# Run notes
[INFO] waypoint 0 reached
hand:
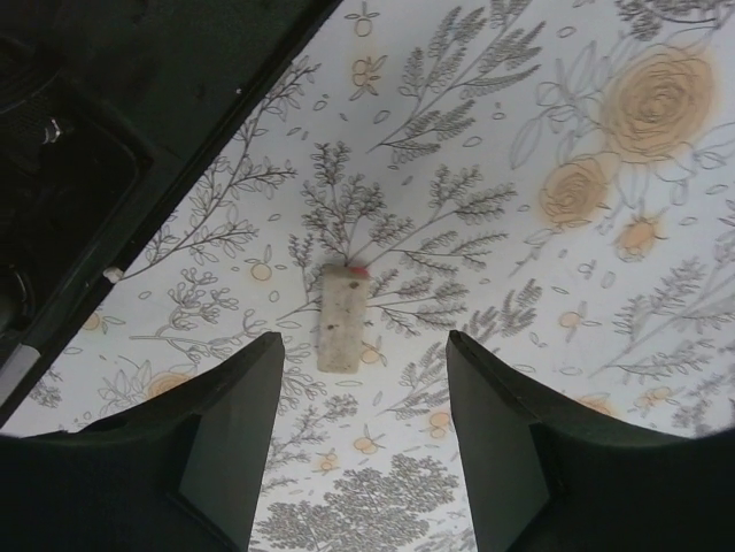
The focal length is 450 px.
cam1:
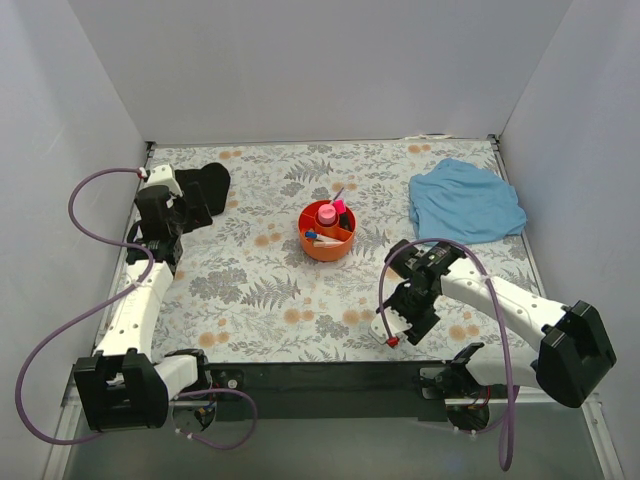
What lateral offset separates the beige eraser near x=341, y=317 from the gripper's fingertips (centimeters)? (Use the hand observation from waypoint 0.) left 1.1
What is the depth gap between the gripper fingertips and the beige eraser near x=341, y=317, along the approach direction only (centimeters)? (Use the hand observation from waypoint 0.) 3.7
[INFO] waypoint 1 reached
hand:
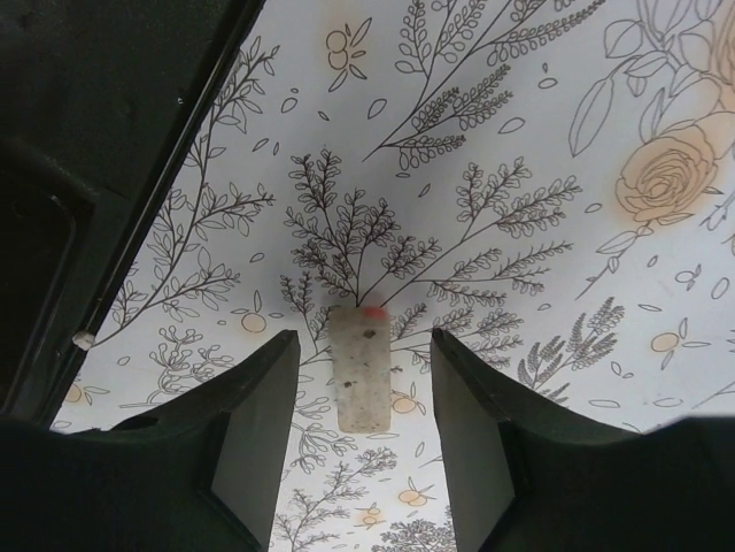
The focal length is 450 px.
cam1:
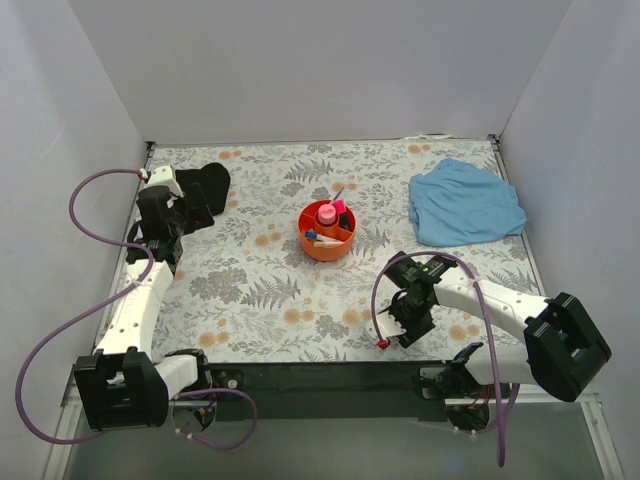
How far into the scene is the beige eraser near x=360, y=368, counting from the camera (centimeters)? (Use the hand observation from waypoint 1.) 15.7
